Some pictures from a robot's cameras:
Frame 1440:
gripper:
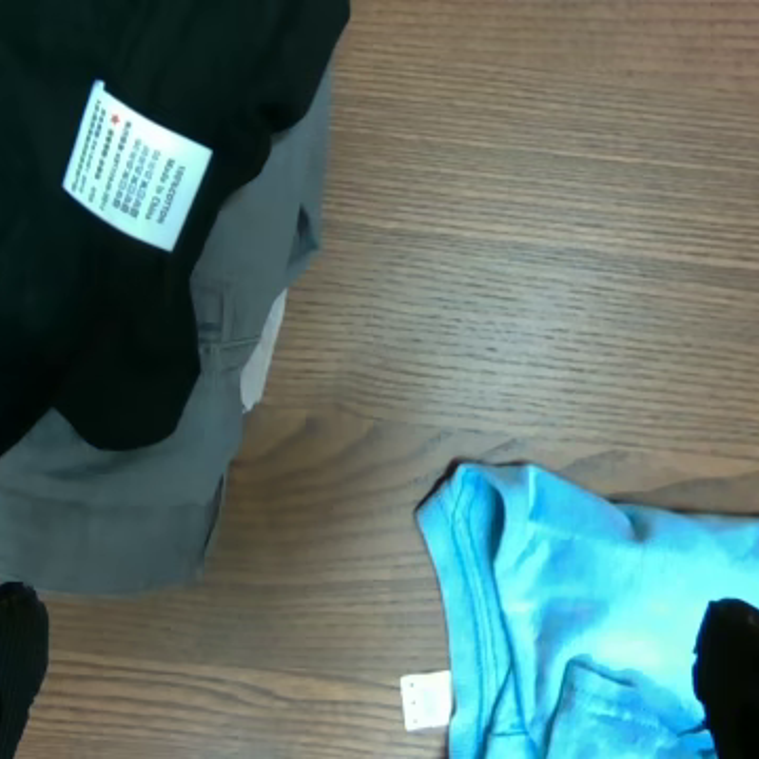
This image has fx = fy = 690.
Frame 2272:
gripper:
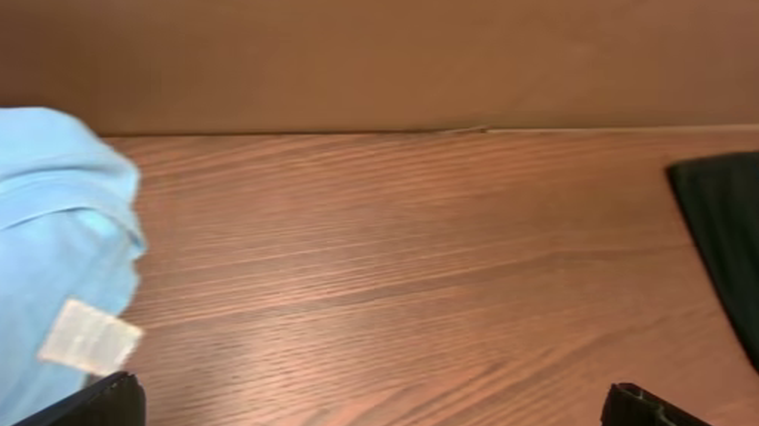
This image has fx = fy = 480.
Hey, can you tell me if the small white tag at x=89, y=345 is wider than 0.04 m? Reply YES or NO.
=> NO.
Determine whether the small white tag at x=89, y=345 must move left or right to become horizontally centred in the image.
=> Right.
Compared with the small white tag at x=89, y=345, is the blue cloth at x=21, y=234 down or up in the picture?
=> Up.
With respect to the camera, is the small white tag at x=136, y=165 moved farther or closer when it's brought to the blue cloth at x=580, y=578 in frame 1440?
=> Farther.
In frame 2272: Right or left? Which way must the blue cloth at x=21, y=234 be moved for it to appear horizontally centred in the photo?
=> Right.
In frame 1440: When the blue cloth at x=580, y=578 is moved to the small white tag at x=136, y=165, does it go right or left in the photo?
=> Left.
